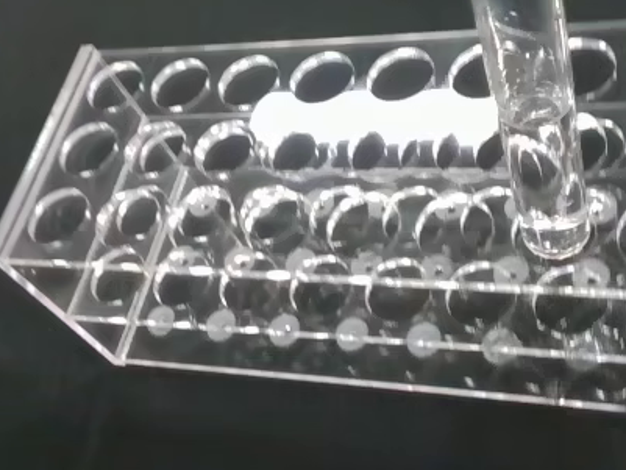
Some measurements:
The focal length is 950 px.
Of pixel [593, 414] and pixel [559, 130], nearest the camera position is pixel [559, 130].
Of pixel [3, 320] and pixel [67, 96], nearest the camera position is pixel [67, 96].
Pixel [67, 96] and pixel [559, 130] sit about 17 cm from each other.
